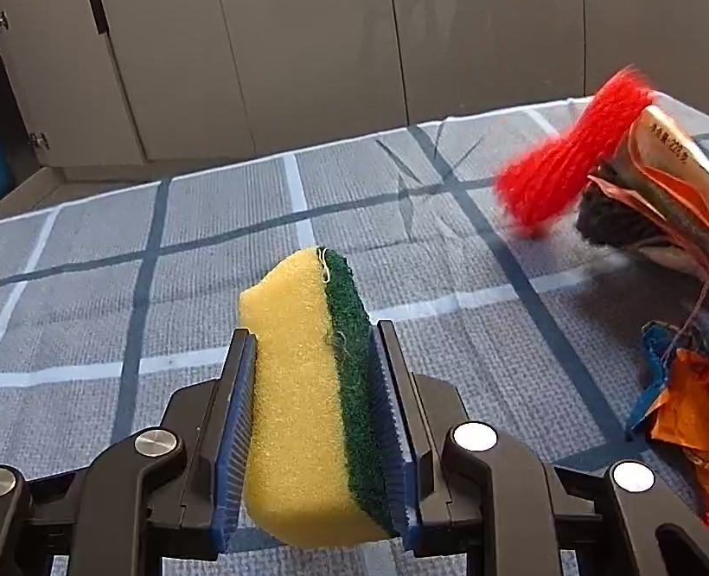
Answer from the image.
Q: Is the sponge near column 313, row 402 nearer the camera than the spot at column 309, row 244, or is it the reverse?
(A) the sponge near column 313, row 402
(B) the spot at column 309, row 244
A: A
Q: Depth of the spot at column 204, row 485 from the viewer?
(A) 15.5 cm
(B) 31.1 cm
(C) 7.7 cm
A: C
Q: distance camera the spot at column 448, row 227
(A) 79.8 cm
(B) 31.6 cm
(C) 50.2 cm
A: B
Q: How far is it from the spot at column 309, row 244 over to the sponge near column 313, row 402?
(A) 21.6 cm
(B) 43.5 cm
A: A
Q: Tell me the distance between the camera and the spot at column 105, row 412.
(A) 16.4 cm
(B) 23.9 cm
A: B
